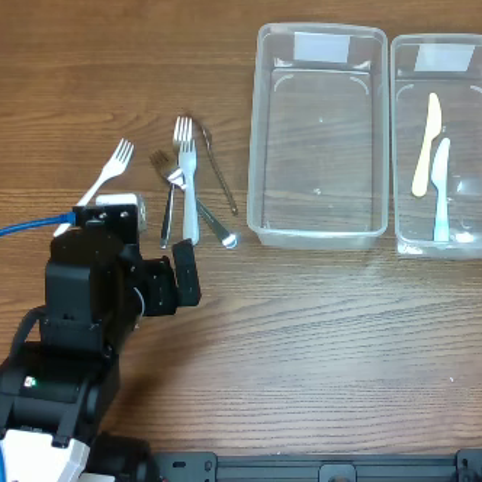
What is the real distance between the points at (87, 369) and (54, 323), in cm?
5.7
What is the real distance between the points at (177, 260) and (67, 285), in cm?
16.7
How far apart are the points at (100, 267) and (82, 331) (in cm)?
5.5
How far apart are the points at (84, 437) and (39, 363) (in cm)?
6.7
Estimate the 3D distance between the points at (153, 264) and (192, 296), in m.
0.060
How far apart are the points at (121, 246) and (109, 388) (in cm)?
11.6
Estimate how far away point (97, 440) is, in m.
0.695
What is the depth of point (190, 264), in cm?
68.3
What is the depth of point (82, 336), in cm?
54.4
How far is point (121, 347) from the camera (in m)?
0.588
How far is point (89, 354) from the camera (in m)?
0.551
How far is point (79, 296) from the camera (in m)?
0.529
